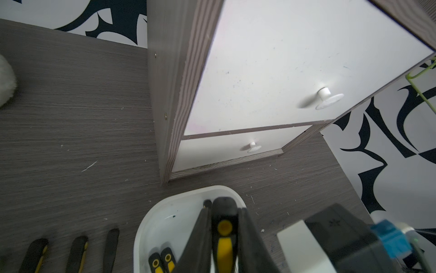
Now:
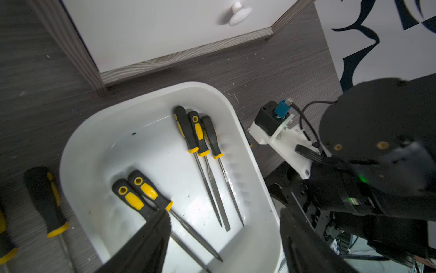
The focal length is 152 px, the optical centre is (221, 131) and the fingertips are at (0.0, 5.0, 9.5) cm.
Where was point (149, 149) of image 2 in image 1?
[179, 230]
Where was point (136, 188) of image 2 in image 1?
[164, 264]
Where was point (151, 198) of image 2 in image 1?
out of view
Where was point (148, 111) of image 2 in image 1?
[188, 201]
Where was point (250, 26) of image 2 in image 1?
[264, 149]
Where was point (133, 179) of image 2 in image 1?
[165, 255]
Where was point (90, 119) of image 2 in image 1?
[156, 205]
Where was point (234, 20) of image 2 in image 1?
[250, 151]
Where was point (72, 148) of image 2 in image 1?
[141, 226]
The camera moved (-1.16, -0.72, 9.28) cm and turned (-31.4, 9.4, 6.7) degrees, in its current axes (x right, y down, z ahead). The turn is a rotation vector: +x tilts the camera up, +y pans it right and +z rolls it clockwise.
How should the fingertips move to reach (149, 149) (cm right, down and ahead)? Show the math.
Match in image 1: (179, 230)
Lens distortion: small, but non-square pixels can throw off triangulation
Estimated depth ≈ 19.0 cm
Right of the camera ≈ -9.1 cm
Down from the camera ≈ 2.1 cm
Offset = (right, down, depth) - fingertips = (-9.1, 2.1, 19.0) - (0.0, 5.0, 9.5) = (-9.1, -2.9, 9.5) cm
Between the fingers? no
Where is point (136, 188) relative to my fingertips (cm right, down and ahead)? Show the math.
Match in image 1: (164, 264)
Lens distortion: small, but non-square pixels can throw off triangulation
Estimated depth ≈ 16.9 cm
Right of the camera ≈ -9.5 cm
Down from the camera ≈ 5.9 cm
Offset = (right, down, depth) - fingertips = (-9.5, 5.9, 16.9) - (0.0, 5.0, 9.5) = (-9.5, 0.9, 7.4) cm
Between the fingers? no
